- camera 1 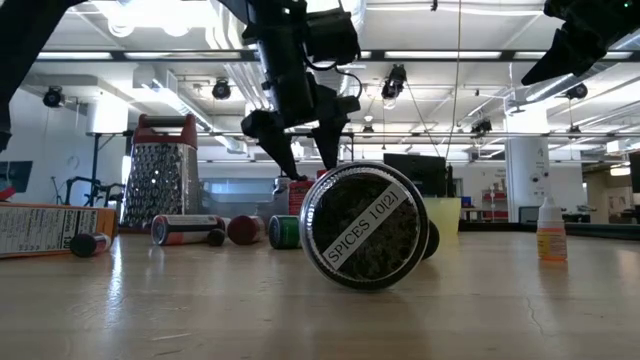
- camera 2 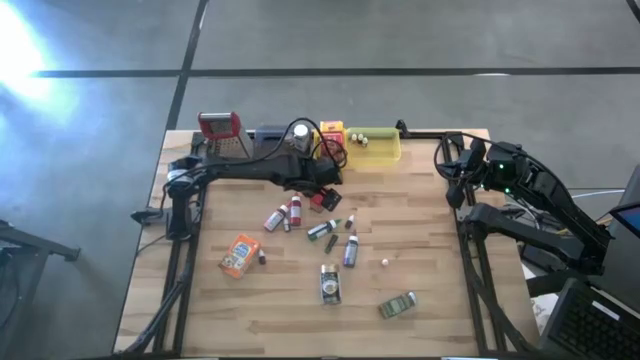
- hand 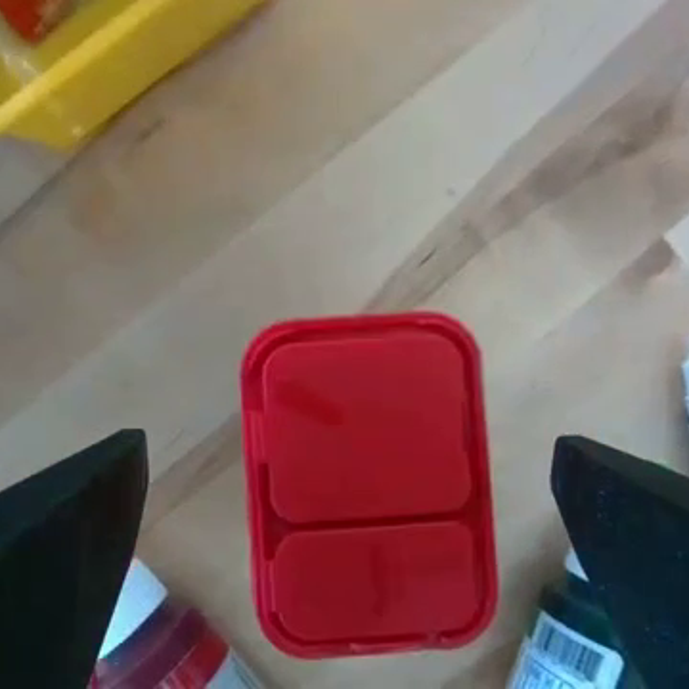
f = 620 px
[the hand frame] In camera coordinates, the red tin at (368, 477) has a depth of 11.6 centimeters.
